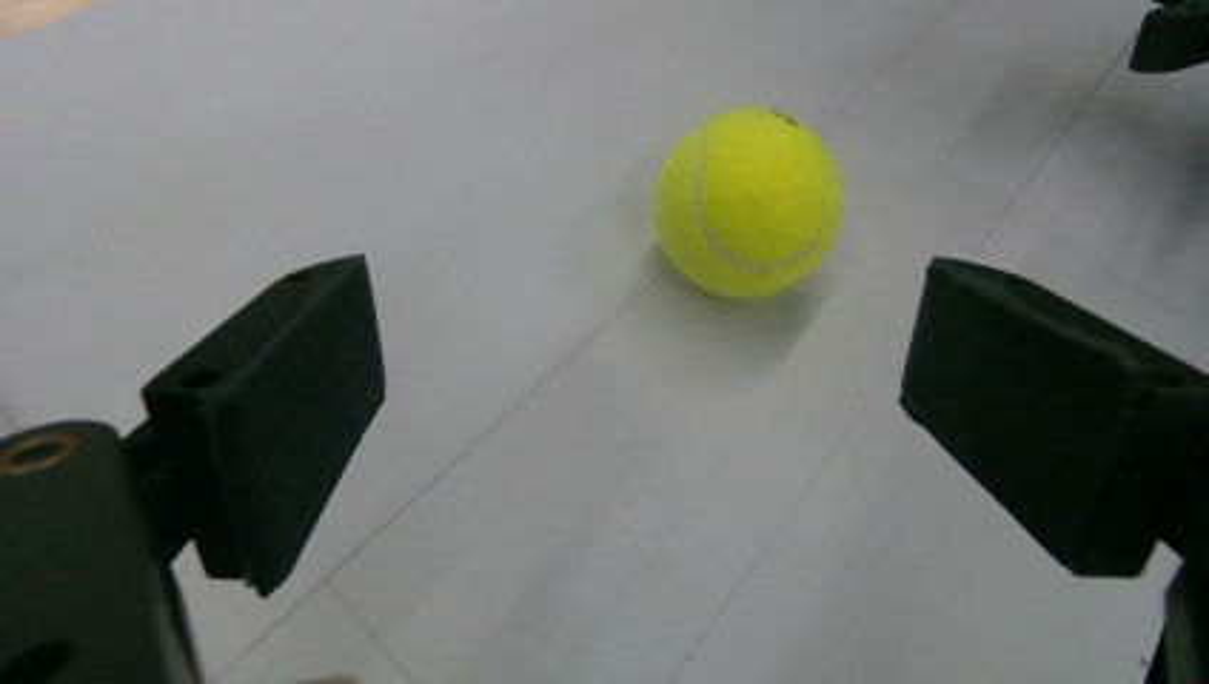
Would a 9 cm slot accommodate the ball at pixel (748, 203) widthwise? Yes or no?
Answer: yes
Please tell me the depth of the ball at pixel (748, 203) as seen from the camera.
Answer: 19.6 cm
